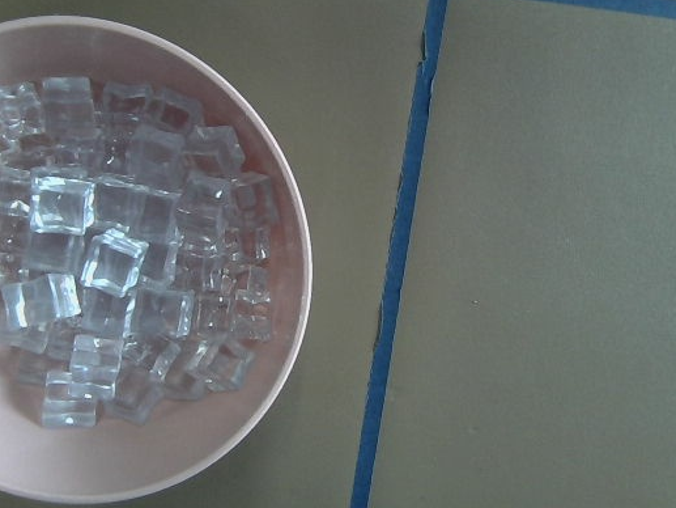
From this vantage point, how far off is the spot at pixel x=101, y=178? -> 283 mm
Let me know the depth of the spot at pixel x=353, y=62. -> 326 mm
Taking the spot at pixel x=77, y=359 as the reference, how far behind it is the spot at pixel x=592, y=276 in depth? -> 49 mm
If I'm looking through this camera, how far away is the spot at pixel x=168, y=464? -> 274 mm
